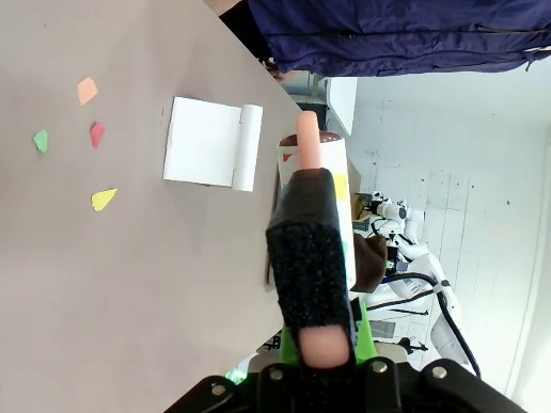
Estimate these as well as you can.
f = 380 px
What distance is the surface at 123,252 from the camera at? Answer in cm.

40.1 centimetres

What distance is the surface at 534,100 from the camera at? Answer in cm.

299.0 centimetres

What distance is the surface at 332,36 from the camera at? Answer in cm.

62.8 centimetres

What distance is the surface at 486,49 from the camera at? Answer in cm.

56.9 centimetres

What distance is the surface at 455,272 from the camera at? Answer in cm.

364.7 centimetres

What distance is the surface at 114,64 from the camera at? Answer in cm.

34.7 centimetres

